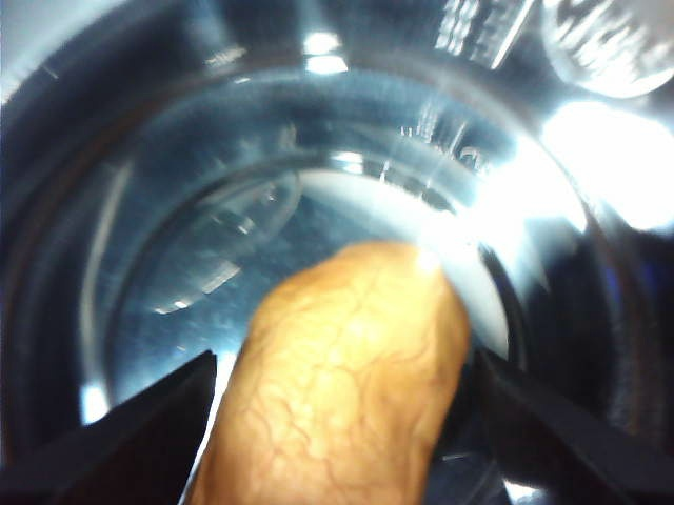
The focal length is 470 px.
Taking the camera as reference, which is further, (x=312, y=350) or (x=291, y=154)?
(x=291, y=154)

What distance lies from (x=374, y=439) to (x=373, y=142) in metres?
0.093

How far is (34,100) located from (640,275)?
160 millimetres

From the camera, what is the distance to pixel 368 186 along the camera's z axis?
0.157 m

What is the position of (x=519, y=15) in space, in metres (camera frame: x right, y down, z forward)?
(0.037, -0.051, 0.103)

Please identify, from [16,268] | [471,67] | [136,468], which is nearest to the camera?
[136,468]

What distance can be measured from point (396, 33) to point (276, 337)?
0.082 m

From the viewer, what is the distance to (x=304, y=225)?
0.520 ft

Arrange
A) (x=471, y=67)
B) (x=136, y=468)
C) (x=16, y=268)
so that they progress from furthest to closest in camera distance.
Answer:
(x=16, y=268) → (x=471, y=67) → (x=136, y=468)

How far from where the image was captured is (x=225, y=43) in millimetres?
128

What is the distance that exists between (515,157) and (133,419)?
11.1 cm

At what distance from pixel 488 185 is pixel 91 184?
120mm

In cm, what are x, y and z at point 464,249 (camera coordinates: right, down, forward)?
(3.8, 0.0, 15.2)

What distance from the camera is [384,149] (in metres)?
0.151

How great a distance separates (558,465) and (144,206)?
136 mm

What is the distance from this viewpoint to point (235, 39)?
12.7 centimetres

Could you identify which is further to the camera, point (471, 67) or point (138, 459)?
point (471, 67)

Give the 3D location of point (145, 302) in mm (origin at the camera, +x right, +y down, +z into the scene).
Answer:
(-67, 17, 160)

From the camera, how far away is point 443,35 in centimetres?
11.7

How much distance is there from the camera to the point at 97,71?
125 millimetres

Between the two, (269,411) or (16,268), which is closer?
(269,411)

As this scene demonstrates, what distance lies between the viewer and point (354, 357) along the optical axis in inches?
3.56

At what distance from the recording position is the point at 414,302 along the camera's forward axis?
9.6 centimetres
